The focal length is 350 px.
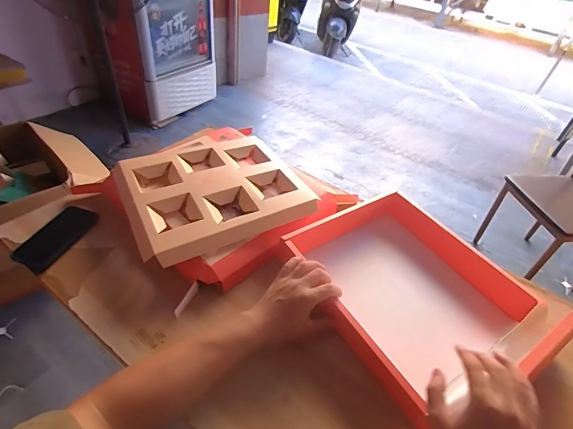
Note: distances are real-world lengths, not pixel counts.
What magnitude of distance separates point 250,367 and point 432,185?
2168 mm

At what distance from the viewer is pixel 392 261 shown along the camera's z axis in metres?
0.747

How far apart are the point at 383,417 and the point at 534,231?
2.012 metres

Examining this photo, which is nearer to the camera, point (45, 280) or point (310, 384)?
point (310, 384)

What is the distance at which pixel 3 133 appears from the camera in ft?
4.880

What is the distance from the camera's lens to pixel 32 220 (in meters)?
0.739

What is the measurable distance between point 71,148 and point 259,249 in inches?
67.24

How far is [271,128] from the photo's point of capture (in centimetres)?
274.8

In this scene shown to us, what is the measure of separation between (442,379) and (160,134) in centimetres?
244.9

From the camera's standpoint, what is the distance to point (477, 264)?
2.265 ft

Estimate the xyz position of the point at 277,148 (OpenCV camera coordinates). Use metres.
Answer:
(-0.067, -0.468, 2.509)

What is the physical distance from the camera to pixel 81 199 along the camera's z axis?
0.784 meters

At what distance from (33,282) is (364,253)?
1305mm

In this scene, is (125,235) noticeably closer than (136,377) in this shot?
No

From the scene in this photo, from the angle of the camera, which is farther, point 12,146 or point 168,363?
point 12,146

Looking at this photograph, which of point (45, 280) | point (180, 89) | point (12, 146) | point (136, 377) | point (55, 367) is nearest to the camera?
point (136, 377)

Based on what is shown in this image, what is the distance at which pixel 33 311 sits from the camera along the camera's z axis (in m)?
1.393

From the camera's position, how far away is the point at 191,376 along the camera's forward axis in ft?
1.589

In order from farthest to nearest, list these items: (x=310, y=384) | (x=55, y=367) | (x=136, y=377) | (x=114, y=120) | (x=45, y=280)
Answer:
1. (x=114, y=120)
2. (x=55, y=367)
3. (x=45, y=280)
4. (x=310, y=384)
5. (x=136, y=377)

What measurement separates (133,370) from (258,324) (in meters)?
0.182

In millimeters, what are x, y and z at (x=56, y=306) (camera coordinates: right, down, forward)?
(-915, 366, 1403)

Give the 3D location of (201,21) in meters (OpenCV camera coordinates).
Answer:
(-0.582, -1.323, 2.426)

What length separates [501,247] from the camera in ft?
6.352
